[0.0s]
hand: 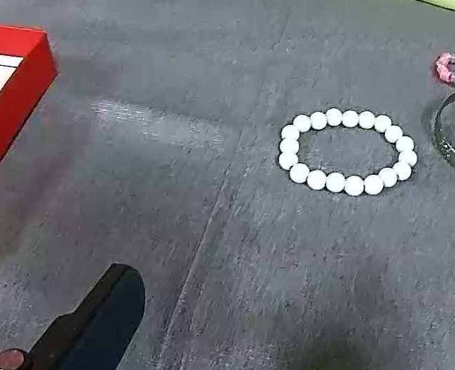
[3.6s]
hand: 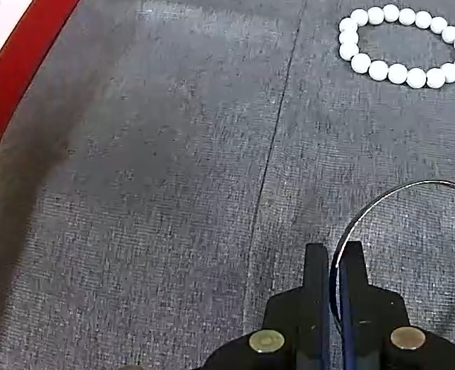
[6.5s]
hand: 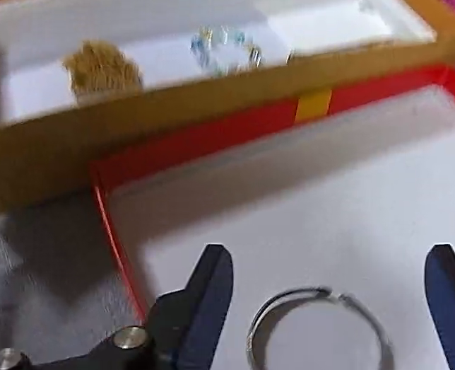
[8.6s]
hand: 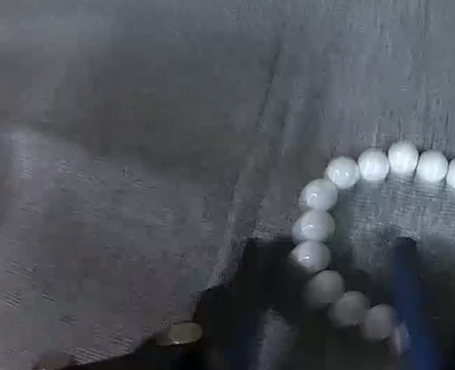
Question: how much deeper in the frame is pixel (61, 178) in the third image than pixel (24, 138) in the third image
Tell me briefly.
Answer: Roughly 3.0 cm farther from the camera.

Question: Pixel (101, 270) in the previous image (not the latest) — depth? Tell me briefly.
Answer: Looks like 21.1 cm.

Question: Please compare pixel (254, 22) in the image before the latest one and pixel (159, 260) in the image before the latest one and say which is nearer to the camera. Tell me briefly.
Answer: Pixel (159, 260) in the image before the latest one is in front.

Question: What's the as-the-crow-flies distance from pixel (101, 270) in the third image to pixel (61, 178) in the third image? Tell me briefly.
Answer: approx 5.1 cm

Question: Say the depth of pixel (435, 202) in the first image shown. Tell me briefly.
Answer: It's about 19.5 cm away.

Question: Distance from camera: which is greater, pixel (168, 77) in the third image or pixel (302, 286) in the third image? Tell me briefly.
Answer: Pixel (168, 77) in the third image, it's more distant.

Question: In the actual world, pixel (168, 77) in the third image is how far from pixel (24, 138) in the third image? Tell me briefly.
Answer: I'd say 12.3 cm.

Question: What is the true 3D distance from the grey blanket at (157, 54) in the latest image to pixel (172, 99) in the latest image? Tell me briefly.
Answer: They're about 2.0 cm apart.

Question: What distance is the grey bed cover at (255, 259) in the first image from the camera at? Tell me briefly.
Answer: Its depth is about 18.1 cm.

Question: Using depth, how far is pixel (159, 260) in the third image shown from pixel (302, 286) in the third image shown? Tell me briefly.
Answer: About 7.0 cm apart.

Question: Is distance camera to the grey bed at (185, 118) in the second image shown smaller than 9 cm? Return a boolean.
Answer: false

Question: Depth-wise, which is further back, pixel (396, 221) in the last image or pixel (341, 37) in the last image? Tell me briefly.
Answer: Pixel (341, 37) in the last image, by depth.

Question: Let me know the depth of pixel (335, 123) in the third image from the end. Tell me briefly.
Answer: The depth is 17.3 cm.

